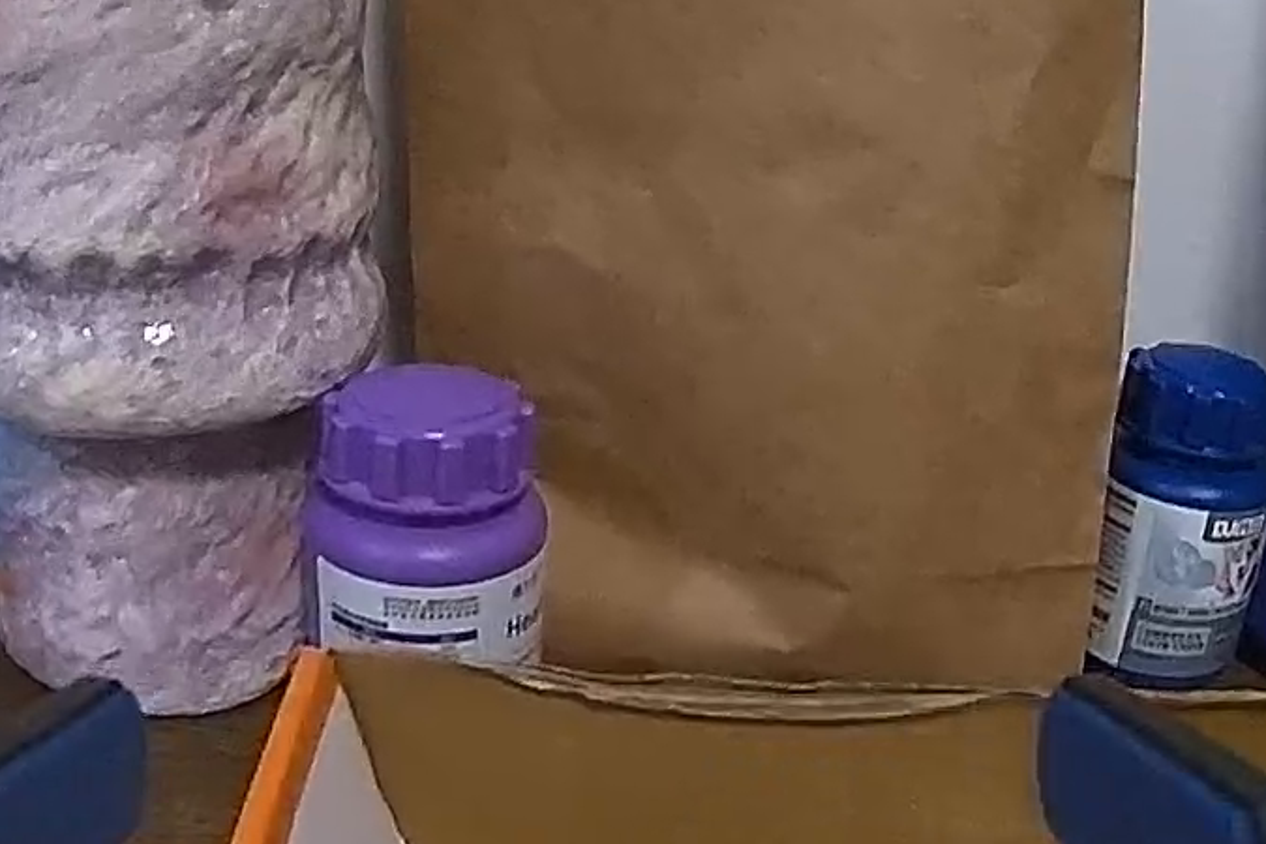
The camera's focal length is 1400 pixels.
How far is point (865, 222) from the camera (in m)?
0.351
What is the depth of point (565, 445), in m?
0.388
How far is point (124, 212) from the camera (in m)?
0.304
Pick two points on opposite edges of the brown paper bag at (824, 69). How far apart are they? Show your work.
Real span ≈ 19.9 cm
Edge pixels: (406, 49), (1136, 84)
Span in the image = sqrt((1136 - 406)^2 + (84 - 49)^2) = 731 px
